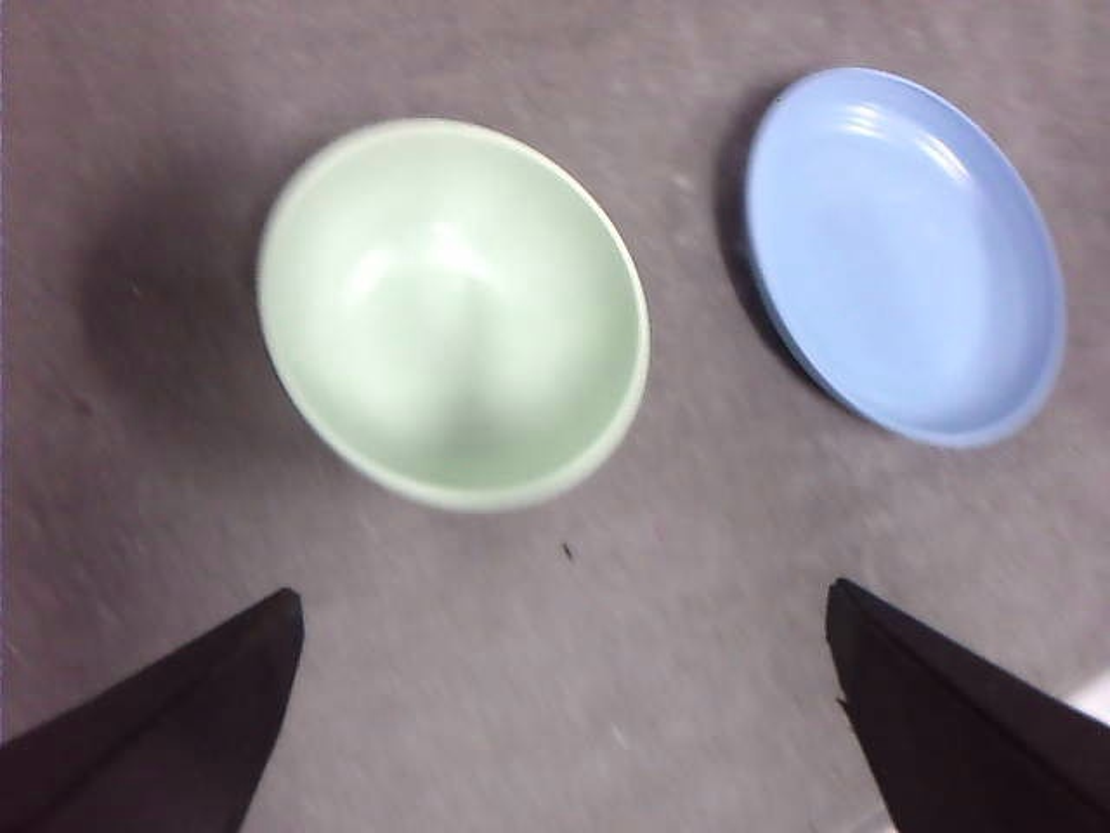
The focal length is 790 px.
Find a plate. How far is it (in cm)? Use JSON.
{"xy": [906, 252], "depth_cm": 43.0}
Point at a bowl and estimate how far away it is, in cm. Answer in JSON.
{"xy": [455, 313], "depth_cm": 31.8}
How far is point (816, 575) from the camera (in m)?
0.365
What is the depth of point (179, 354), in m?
0.287
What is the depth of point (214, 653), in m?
0.099
